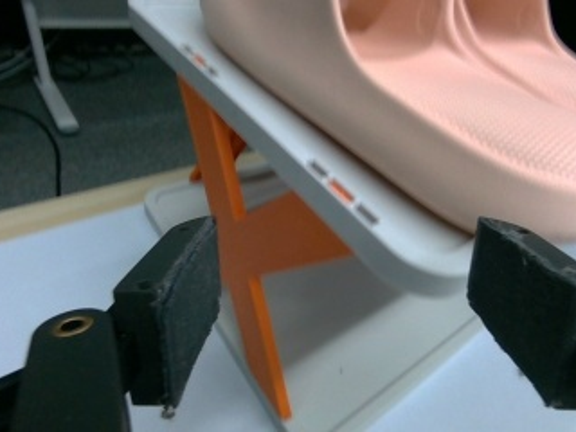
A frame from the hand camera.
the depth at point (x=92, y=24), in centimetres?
Roughly 168.5 cm.
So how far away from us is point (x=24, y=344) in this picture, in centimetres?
The depth is 25.3 cm.
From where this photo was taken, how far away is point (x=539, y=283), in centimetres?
7.2 cm, roughly.
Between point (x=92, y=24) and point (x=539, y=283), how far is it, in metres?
About 2.006 m apart.
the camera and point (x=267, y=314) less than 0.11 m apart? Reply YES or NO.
NO
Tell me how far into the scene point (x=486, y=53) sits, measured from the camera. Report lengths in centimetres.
Looks like 19.6 cm.
